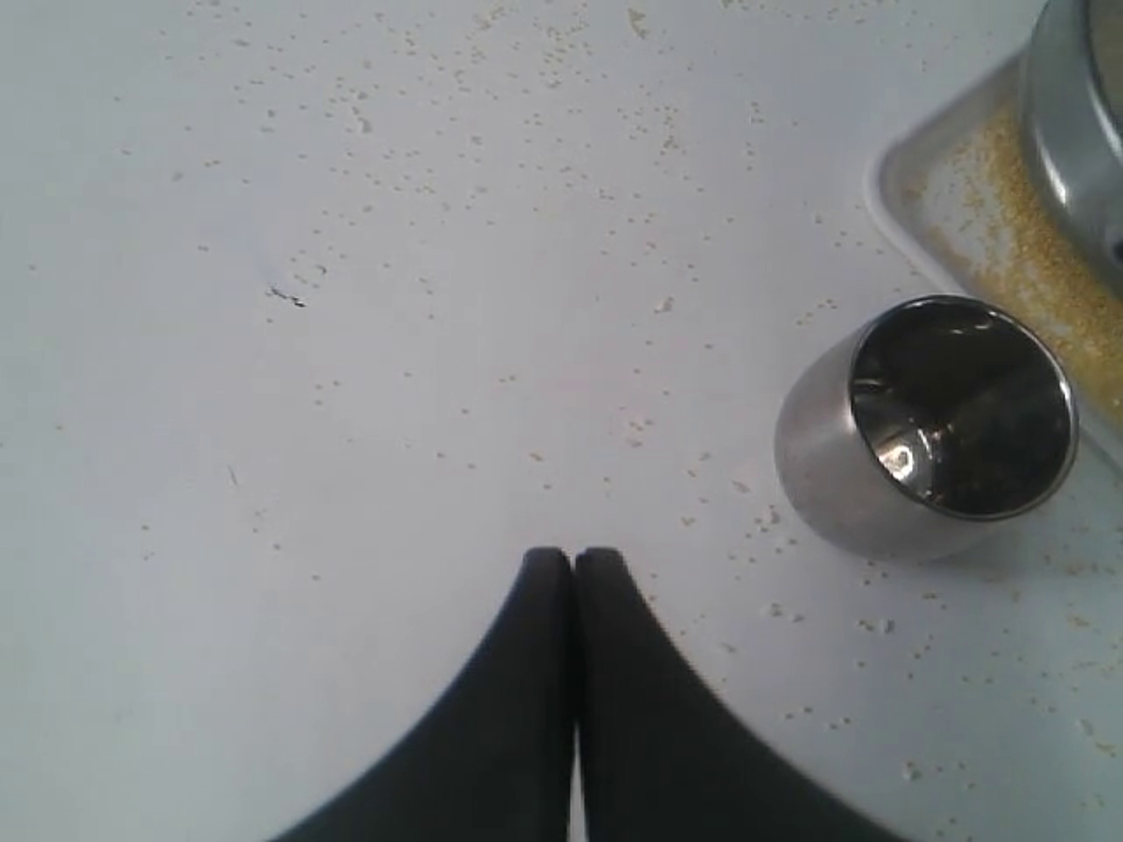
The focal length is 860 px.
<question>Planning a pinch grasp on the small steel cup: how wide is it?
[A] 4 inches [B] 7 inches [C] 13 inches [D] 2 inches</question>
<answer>[A] 4 inches</answer>
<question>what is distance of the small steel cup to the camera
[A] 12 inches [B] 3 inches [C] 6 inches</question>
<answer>[A] 12 inches</answer>
